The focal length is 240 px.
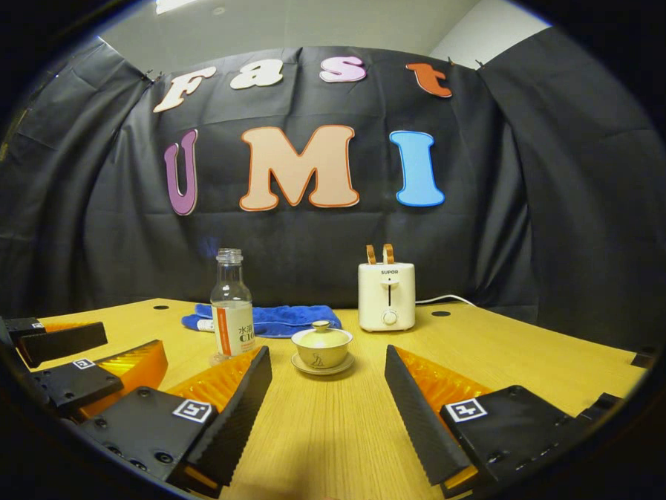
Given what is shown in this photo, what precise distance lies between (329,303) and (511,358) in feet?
1.910

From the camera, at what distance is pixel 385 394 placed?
9.70 inches

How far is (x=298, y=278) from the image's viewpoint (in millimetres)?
748

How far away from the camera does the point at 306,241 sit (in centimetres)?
72.6

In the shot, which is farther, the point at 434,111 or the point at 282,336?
the point at 434,111

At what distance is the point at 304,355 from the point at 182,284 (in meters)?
0.686

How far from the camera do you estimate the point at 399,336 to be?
0.467 meters

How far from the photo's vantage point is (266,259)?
0.738 metres

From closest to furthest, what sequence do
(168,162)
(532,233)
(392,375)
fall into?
(392,375), (532,233), (168,162)

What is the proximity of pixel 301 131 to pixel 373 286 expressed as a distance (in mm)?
623

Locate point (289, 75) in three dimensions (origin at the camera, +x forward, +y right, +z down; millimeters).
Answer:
(724, -184, -830)

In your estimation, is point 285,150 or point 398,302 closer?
point 398,302

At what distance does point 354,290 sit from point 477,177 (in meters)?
0.621

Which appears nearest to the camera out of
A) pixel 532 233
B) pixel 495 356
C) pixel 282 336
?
pixel 495 356

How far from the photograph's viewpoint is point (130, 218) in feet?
2.396

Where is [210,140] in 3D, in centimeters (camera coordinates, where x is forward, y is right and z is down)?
(70.6, -45.5, -46.3)

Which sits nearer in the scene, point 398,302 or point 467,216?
point 398,302

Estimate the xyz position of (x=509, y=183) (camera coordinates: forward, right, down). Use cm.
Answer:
(65.6, 64.5, -27.2)

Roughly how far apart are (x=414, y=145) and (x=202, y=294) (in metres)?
0.962

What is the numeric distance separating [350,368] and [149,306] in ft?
2.425

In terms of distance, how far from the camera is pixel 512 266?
660 millimetres

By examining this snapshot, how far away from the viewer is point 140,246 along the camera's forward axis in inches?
28.88

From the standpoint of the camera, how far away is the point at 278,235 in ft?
2.381
